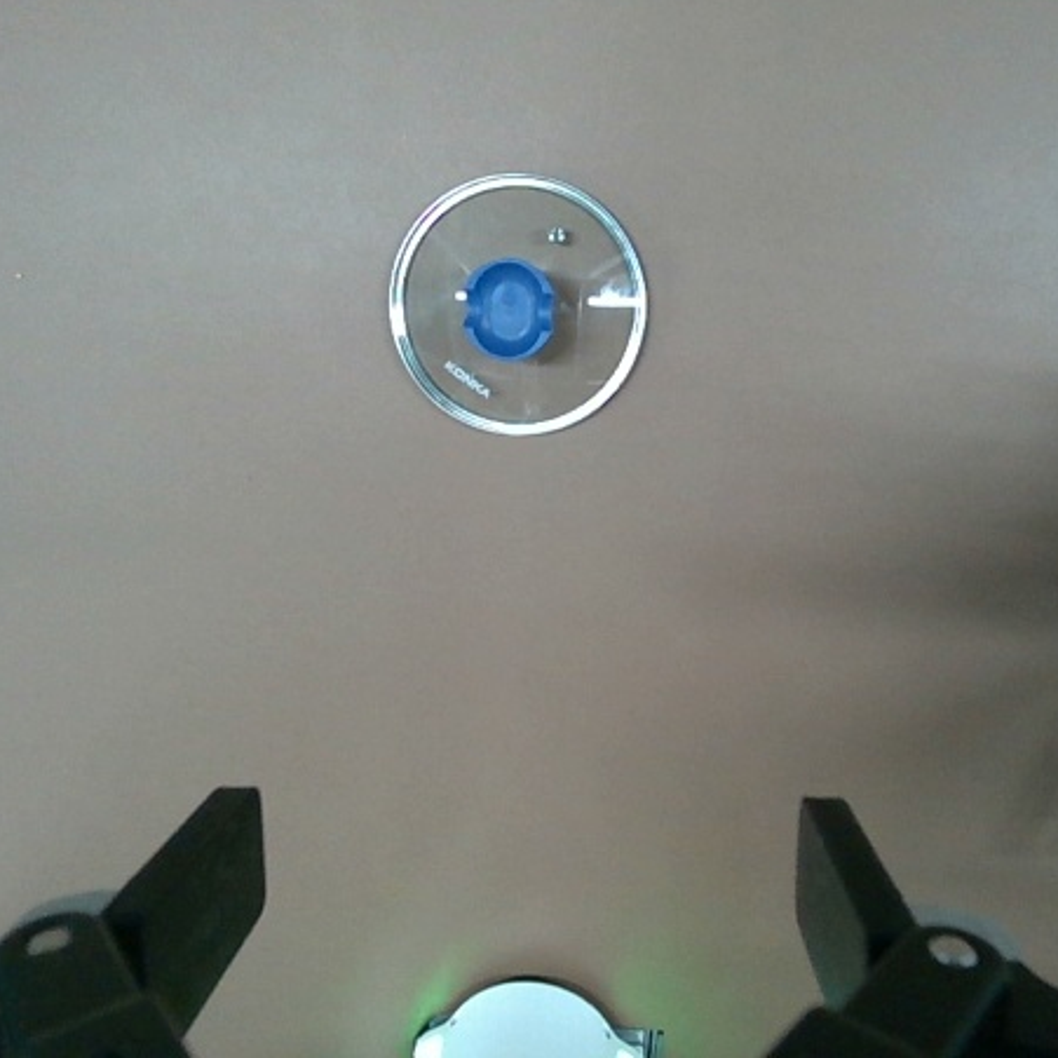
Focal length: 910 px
1. The lid seen at (x=517, y=289) width?
(a) 10.4 centimetres (b) 17.3 centimetres
b
2. In this picture, how far from the camera is the lid seen at (x=517, y=289)?
(a) 55.4 centimetres (b) 113.9 centimetres
a
